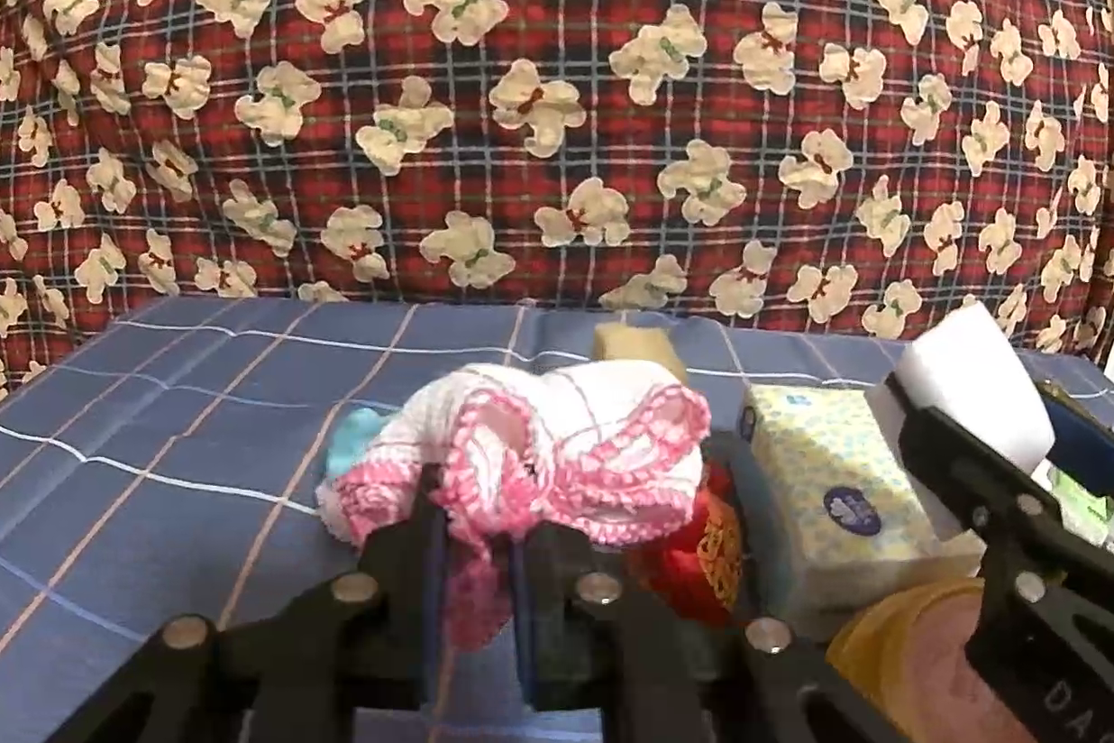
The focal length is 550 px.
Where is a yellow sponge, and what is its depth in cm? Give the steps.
Location: (637, 344)
Edge pixels: (594, 334), (678, 357)
Size in the image = sqrt((678 - 594)^2 + (357 - 334)^2) = 87 px
True size: about 4.5 cm
Depth = focal length * true size / size in the image = 550 * 4.5 / 87 = 28.4 cm
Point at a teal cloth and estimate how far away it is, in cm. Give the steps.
Location: (350, 437)
Edge pixels: (321, 482), (372, 408)
Size in the image = sqrt((372 - 321)^2 + (482 - 408)^2) = 90 px
True size: about 3.7 cm
Depth = focal length * true size / size in the image = 550 * 3.7 / 90 = 22.6 cm
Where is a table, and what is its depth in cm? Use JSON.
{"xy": [88, 493], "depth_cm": 23.0}
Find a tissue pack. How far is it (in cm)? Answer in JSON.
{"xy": [827, 483], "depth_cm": 17.7}
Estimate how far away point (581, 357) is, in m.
0.386
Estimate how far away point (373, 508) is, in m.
0.112
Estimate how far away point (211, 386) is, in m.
0.341
